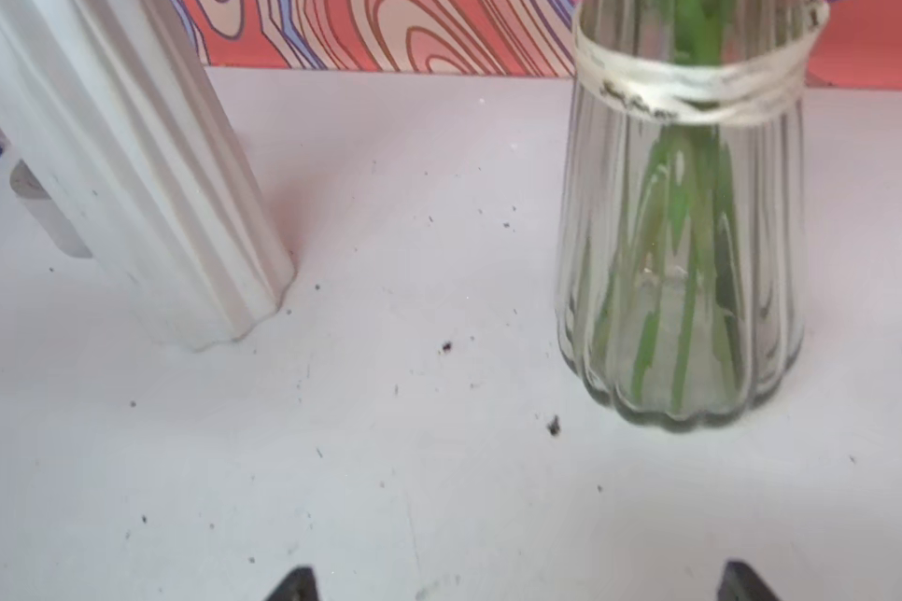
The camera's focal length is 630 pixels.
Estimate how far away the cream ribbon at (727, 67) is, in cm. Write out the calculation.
Real span ≈ 6.4 cm
Edge pixels: (585, 87), (807, 57)
Span in the image = √((807 − 585)² + (87 − 57)²) = 224 px
Depth = focal length × real span / span in the image = 630 × 6.4 / 224 = 18.0 cm
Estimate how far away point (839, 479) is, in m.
0.24
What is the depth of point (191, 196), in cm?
28.0
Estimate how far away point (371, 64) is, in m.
0.58
